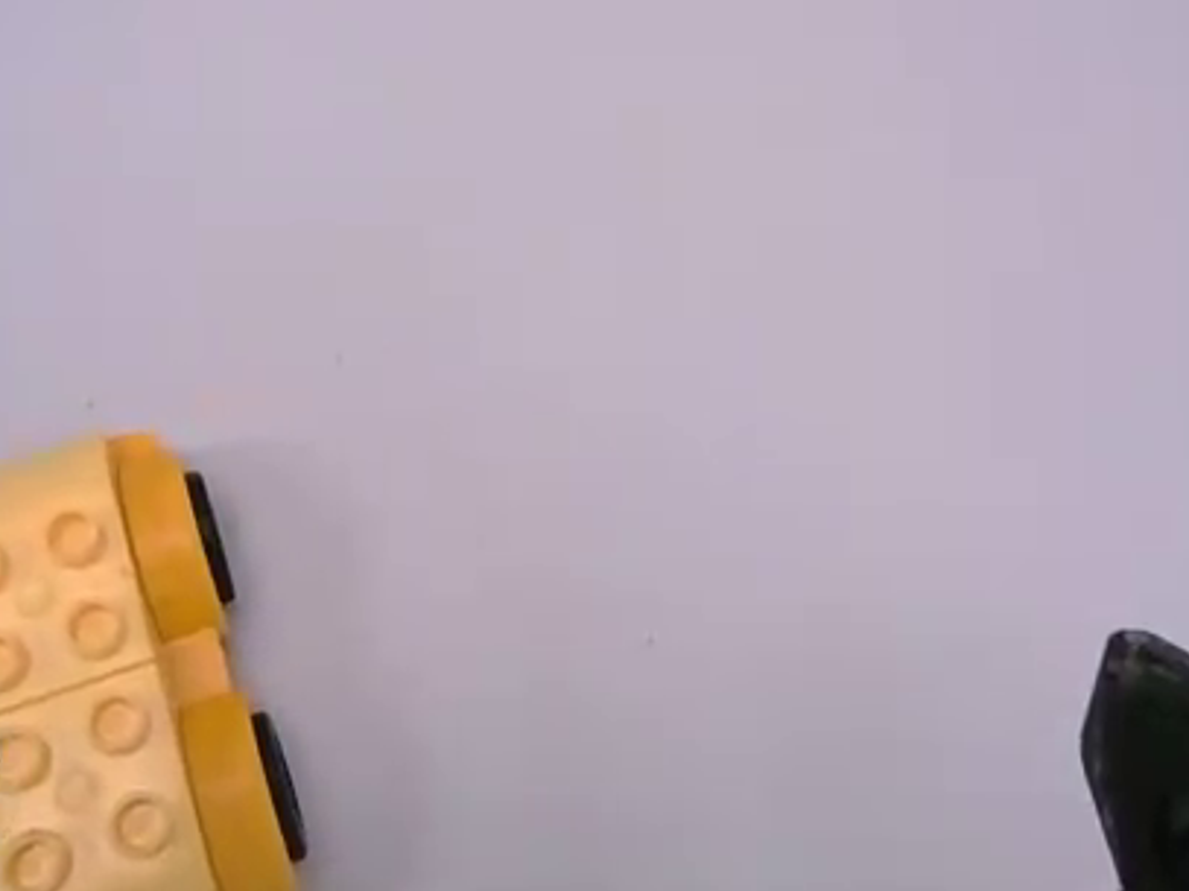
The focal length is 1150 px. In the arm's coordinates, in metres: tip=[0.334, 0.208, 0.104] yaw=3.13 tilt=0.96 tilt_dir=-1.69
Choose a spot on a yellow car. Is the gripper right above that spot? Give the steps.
Yellow car: at (144, 825)
Spot straight below the gripper: (424, 821)
Offset right in the picture ≈ -0.046 m
Offset up in the picture ≈ -0.003 m
Picture right, in the arm's axes = (cos(yaw), sin(yaw)) = (cos(3.13), sin(3.13)) = (-1.000, 0.012)
Picture up, in the arm's axes = (-sin(yaw), cos(yaw)) = (-0.012, -1.000)
Move = offset right × picture right + offset up × picture up = -0.046 × (-1.000, 0.012) + (-0.003) × (-0.012, -1.000) = (0.046, 0.002) m
New position = tip + move = (0.334, 0.208) + (0.046, 0.002) = (0.380, 0.210) m
Distance to move = √(0.046² + 0.002²) = 0.046 m
Lined up (within 0.02 m)? 0.046 ≥ 0.02, so no
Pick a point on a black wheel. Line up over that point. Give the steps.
Black wheel: at (278, 781)
Spot straight below the gripper: (424, 821)
Offset right in the picture ≈ -0.027 m
Offset up in the picture ≈ 0.006 m
Picture right, in the arm's axes = (cos(yaw), sin(yaw)) = (cos(3.13), sin(3.13)) = (-1.000, 0.012)
Picture up, in the arm's axes = (-sin(yaw), cos(yaw)) = (-0.012, -1.000)
Move = offset right × picture right + offset up × picture up = -0.027 × (-1.000, 0.012) + 0.006 × (-0.012, -1.000) = (0.027, -0.006) m
New position = tip + move = (0.334, 0.208) + (0.027, -0.006) = (0.361, 0.202) m
Distance to move = √(0.027² + (-0.006)²) = 0.028 m
Lined up before the move (within 0.02 m)? 0.028 ≥ 0.02, so no
